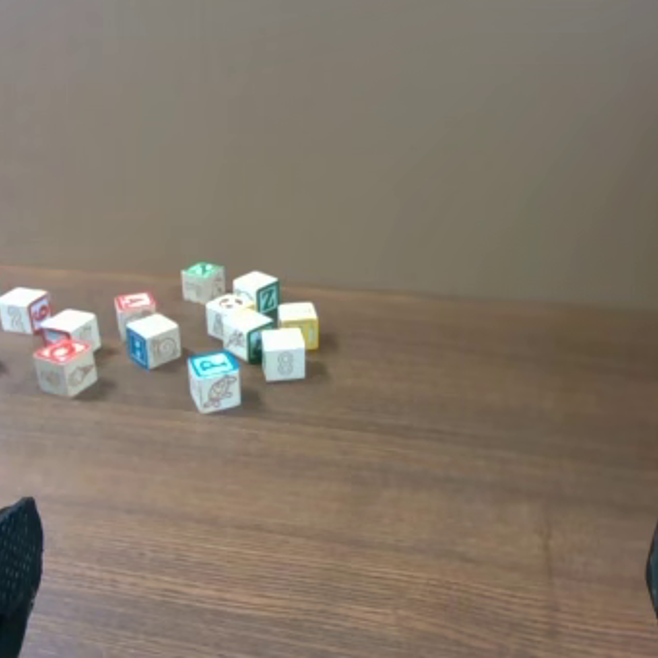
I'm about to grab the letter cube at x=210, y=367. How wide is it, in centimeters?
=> 3.3 cm
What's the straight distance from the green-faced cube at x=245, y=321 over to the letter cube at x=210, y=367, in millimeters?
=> 70 mm
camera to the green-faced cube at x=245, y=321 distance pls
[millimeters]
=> 495 mm
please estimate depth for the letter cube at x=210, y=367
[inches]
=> 17.1 in
